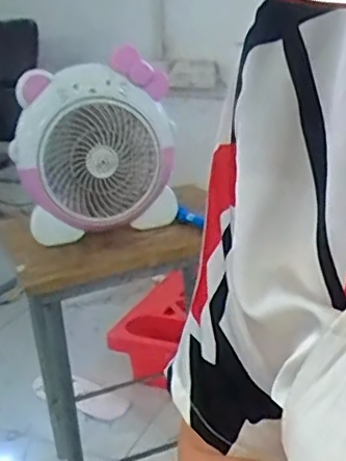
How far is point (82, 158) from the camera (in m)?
0.93
